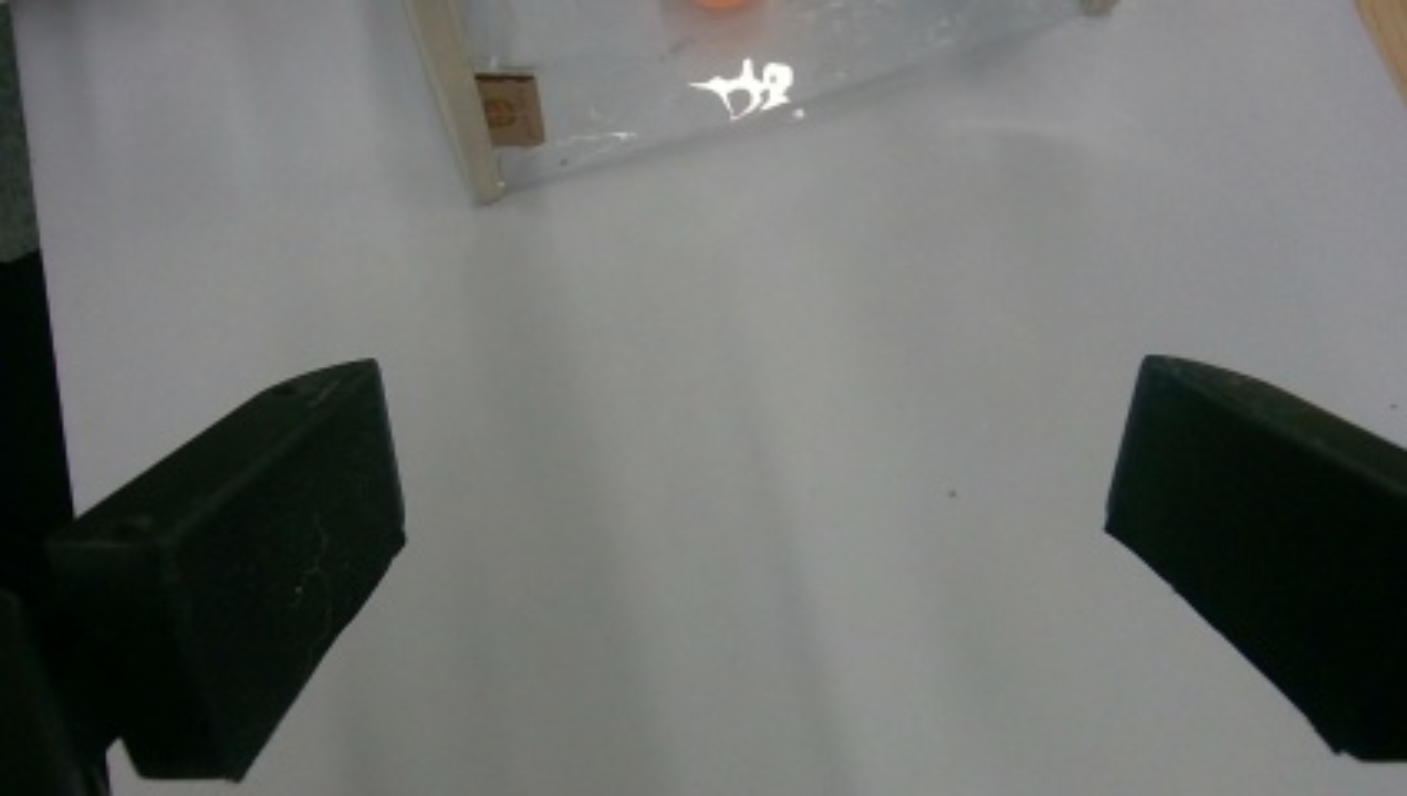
<question>I'm wondering whether the small tan label near x=506, y=91 is less wide than 3 cm. True or false?</question>
<answer>True.</answer>
<question>What's the range from the camera to the small tan label near x=506, y=91?</question>
<answer>21.4 cm.</answer>
